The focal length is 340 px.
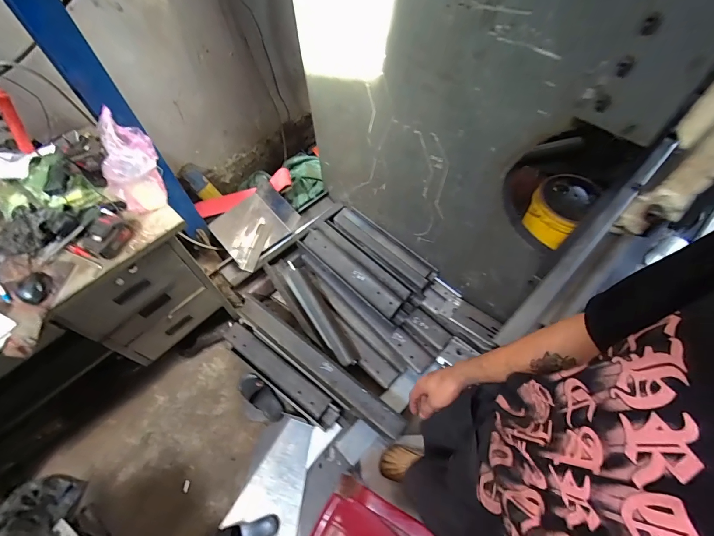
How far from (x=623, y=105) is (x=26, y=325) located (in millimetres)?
1408

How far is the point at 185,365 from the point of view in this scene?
156.6cm

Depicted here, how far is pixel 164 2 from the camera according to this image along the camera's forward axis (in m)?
1.196

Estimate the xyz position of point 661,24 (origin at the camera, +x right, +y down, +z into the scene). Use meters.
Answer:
(0.465, -0.371, 0.524)

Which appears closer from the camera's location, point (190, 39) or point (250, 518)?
point (250, 518)

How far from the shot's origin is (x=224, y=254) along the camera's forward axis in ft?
5.685

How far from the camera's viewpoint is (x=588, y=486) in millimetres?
255

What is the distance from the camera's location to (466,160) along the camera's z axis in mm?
1033

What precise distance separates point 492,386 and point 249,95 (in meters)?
1.730

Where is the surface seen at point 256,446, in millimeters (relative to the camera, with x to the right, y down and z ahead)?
(-408, 721, 1388)

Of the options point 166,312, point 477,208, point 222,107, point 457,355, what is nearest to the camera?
point 477,208

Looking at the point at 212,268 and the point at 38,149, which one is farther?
the point at 212,268

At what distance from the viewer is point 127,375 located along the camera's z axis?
4.963 feet

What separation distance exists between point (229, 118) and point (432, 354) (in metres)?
1.498

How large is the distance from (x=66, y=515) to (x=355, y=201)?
1.672 metres

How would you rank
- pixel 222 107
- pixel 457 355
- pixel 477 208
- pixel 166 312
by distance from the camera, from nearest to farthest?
pixel 477 208 < pixel 166 312 < pixel 457 355 < pixel 222 107

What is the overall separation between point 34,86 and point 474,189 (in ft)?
4.647

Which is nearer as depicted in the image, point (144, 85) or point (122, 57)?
point (122, 57)

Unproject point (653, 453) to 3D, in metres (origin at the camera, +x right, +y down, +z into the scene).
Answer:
(0.189, 0.118, 0.218)

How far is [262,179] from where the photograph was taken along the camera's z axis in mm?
1767

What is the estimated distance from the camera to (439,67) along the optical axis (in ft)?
2.934

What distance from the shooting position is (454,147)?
1024 millimetres

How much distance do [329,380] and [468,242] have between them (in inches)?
31.14
